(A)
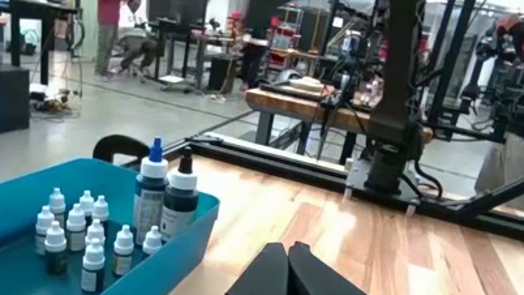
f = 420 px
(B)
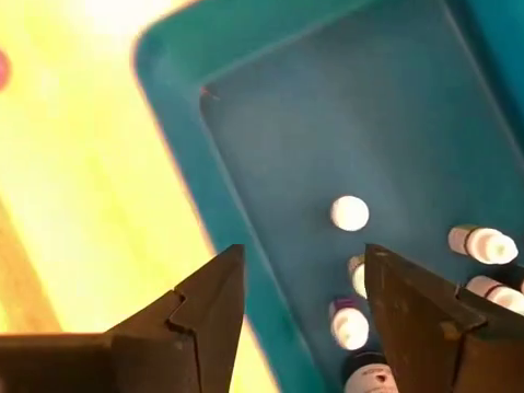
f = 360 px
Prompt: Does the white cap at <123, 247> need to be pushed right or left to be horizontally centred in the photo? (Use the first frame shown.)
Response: right

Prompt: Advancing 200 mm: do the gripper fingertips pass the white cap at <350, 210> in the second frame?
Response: yep

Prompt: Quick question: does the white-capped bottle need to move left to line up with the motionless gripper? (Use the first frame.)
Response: nope

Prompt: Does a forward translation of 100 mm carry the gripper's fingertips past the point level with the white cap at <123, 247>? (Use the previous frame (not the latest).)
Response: nope

